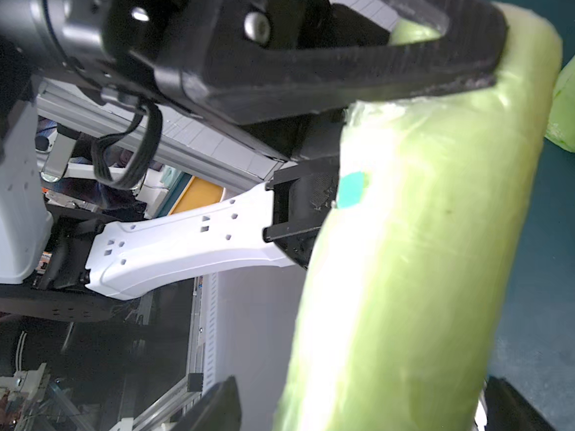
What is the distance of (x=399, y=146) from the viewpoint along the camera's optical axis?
0.259 ft

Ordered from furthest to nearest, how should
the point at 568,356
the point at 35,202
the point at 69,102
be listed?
the point at 69,102 → the point at 35,202 → the point at 568,356

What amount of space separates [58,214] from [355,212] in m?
0.354

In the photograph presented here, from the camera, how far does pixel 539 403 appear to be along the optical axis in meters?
0.210

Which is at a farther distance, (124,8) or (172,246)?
(172,246)

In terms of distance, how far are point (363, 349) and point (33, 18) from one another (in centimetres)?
16.1

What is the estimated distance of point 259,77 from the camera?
0.271 feet

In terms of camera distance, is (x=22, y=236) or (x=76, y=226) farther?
(x=76, y=226)

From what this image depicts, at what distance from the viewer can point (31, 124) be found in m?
0.226

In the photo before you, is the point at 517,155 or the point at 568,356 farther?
the point at 568,356

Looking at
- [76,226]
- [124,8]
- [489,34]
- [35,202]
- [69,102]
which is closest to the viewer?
[489,34]

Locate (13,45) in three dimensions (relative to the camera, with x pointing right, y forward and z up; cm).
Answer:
(-10.9, 15.9, 6.4)

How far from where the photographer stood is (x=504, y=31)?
71 mm

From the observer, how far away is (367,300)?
76mm

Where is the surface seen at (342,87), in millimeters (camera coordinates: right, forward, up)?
(14, 79, 29)

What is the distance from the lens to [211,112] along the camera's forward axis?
0.315 ft

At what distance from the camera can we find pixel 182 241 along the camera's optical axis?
0.309m

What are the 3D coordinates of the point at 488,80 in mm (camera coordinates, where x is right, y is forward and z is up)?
(49, 74, 31)

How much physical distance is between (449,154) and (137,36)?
86 millimetres

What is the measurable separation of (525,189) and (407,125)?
0.111 feet

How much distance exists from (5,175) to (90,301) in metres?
0.138

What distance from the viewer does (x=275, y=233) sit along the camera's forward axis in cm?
27.0

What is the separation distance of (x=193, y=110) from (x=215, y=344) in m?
0.600
